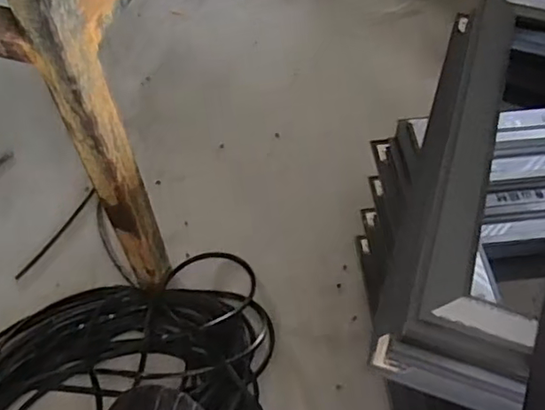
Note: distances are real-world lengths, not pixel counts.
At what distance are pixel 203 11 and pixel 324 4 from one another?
0.31 metres

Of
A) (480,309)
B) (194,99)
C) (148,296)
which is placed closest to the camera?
(480,309)

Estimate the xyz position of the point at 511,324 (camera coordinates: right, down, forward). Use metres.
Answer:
(0.197, 0.097, 0.481)

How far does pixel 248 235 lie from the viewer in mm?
1080

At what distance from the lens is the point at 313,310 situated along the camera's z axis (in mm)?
985

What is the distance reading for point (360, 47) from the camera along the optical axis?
1.31 m

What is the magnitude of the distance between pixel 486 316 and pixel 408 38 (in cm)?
96.3

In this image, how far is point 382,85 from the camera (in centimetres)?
124.2

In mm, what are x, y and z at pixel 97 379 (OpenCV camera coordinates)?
(-273, 270, 910)

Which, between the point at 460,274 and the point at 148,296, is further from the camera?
the point at 148,296

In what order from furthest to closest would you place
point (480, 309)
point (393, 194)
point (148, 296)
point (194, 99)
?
point (194, 99), point (148, 296), point (393, 194), point (480, 309)

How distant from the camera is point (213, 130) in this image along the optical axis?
120.0 cm

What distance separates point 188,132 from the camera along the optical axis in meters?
1.19

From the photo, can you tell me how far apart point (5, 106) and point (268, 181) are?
1.963 feet

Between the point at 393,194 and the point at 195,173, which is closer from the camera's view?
the point at 393,194

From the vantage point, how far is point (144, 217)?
0.84 meters

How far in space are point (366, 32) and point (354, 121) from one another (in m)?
0.28

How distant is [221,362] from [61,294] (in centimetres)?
32.3

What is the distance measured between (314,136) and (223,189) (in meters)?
0.23

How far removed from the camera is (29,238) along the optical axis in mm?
1088

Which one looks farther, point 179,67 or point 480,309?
point 179,67

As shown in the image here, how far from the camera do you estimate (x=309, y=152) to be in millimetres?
1177

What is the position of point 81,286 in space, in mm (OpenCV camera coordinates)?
(-342, 143, 1025)
